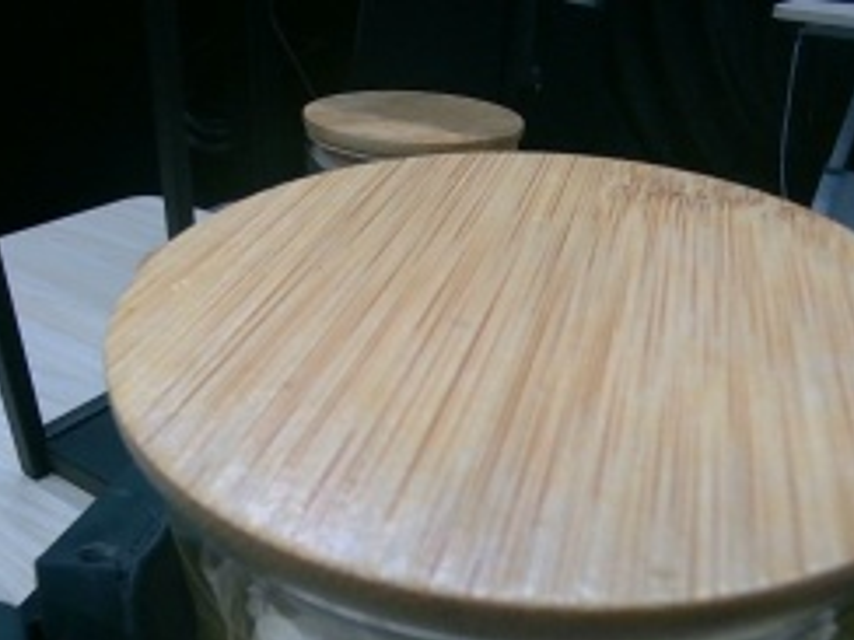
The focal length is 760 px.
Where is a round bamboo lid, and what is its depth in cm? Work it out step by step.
Pixel: (372, 124)
Edges: (306, 124), (523, 124)
Apparent size = 523 - 306 = 217 px
Actual size ≈ 6.4 cm
Distance = focal length · actual size / apparent size = 760 · 6.4 / 217 = 22.4 cm
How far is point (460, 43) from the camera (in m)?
1.60
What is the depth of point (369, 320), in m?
0.06
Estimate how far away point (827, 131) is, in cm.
176.0
